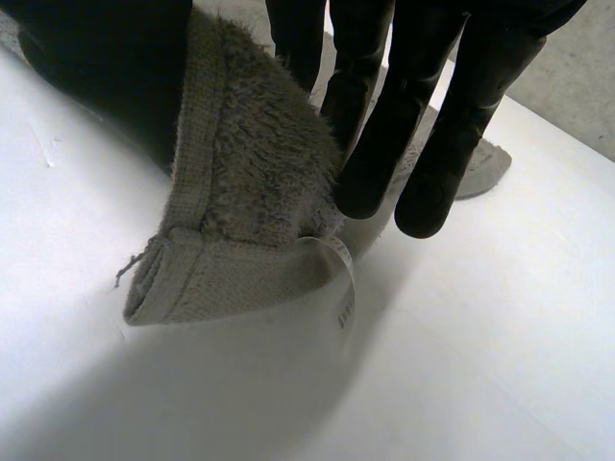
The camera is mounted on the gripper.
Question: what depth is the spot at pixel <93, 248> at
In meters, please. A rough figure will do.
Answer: 0.14

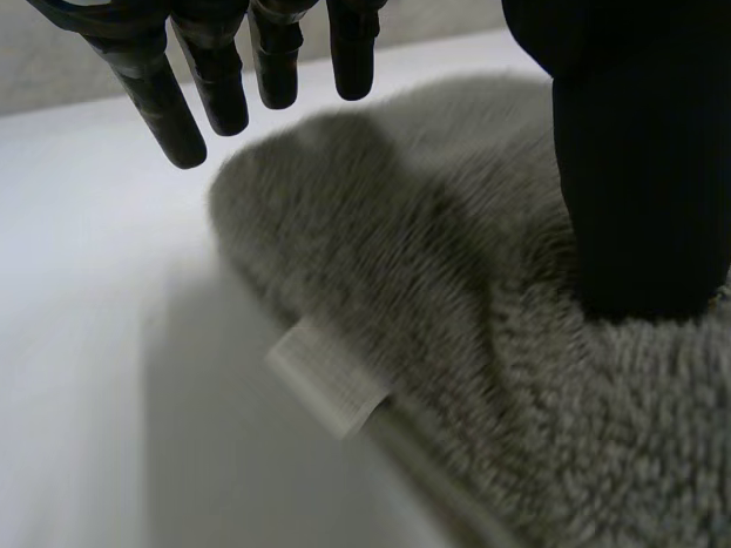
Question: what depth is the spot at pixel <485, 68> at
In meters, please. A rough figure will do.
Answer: 0.62

